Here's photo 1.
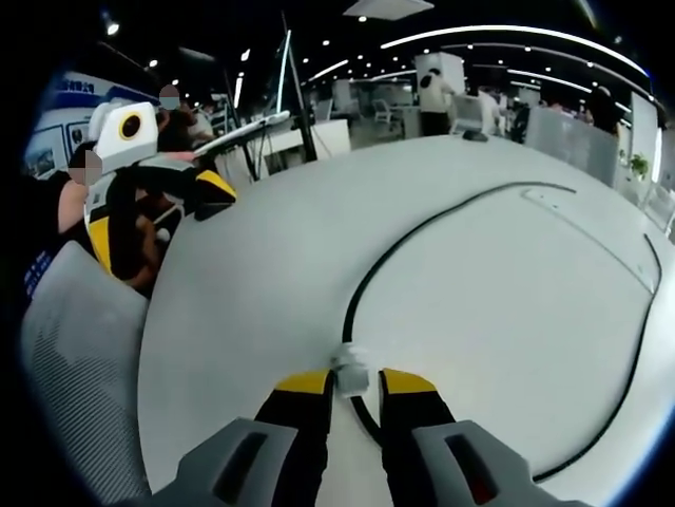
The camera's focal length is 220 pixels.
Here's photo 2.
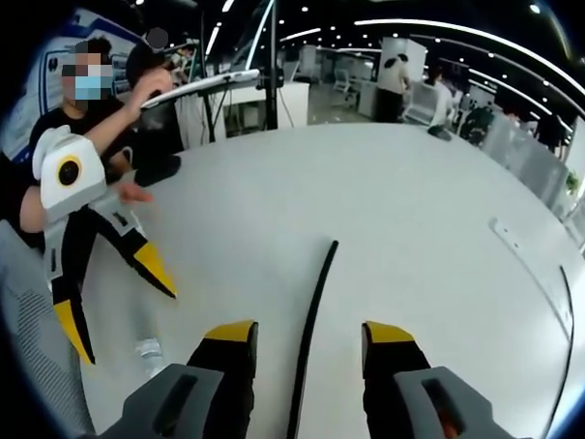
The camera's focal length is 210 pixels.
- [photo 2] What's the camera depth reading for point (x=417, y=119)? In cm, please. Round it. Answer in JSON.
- {"answer_cm": 200}
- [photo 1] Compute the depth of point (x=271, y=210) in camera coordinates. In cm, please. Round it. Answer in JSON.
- {"answer_cm": 34}
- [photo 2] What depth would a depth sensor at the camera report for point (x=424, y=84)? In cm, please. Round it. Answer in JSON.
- {"answer_cm": 172}
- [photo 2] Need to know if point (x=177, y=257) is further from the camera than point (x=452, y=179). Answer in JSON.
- {"answer": false}
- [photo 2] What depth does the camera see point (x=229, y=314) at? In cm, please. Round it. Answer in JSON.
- {"answer_cm": 14}
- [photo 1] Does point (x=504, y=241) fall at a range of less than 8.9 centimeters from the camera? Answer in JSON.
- {"answer": false}
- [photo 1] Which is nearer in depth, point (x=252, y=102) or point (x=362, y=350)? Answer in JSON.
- {"answer": "point (x=362, y=350)"}
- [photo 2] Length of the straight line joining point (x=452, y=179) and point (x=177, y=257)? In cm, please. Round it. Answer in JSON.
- {"answer_cm": 47}
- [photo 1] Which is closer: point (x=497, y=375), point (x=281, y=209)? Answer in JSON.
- {"answer": "point (x=497, y=375)"}
